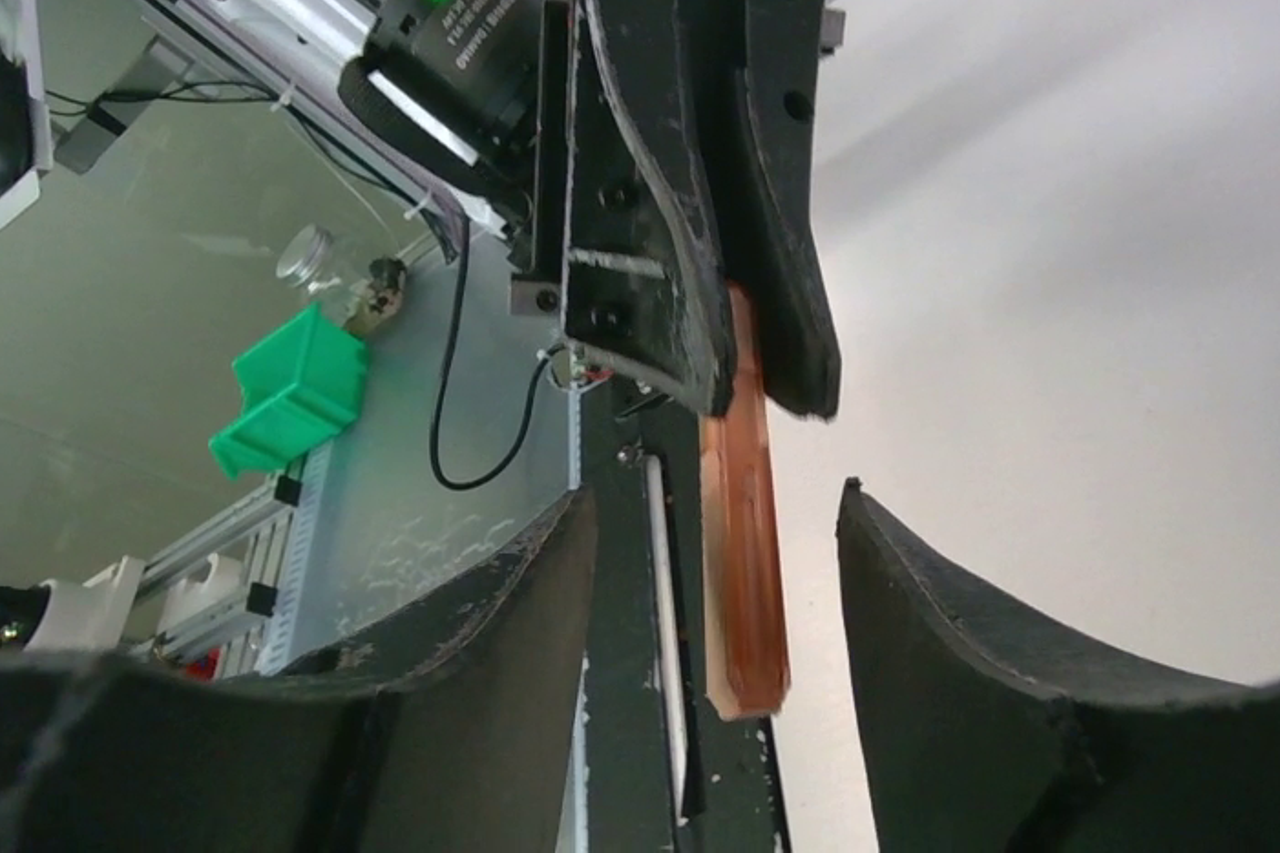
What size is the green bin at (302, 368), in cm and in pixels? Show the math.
Physical size ~ 18.5 cm
Edge pixels: (212, 452), (362, 341)
Apparent size = sqrt((362 - 212)**2 + (452 - 341)**2) = 187 px
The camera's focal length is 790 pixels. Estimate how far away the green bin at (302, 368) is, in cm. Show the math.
Distance from the camera = focal length * physical size / apparent size = 790 * 18.5 / 187 = 78.2 cm
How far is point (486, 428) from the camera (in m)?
0.68
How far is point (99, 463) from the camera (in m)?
1.63
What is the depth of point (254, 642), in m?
0.73
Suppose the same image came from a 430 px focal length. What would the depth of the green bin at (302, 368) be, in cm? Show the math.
Distance from the camera = focal length * physical size / apparent size = 430 * 18.5 / 187 = 42.5 cm
